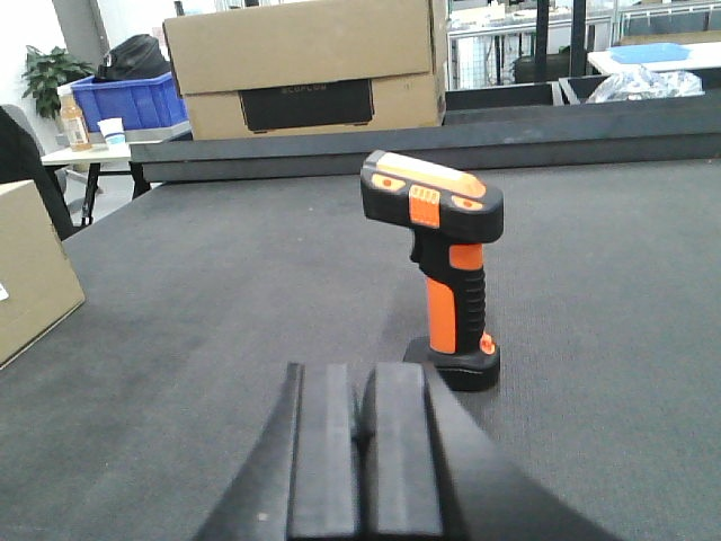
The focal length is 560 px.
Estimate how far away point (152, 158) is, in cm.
111.5
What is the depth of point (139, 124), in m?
1.863
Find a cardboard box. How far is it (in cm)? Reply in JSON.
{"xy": [41, 292], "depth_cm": 61.2}
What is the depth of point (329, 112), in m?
1.035
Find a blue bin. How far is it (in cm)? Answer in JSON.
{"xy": [147, 104], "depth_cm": 182.9}
